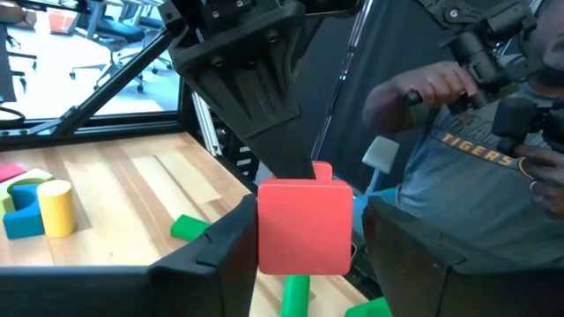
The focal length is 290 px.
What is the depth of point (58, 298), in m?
0.036
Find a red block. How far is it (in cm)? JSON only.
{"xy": [11, 170], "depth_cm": 35.4}
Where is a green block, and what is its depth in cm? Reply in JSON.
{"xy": [189, 227], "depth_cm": 36.7}
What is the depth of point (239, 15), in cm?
11.3
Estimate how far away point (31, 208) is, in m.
0.312
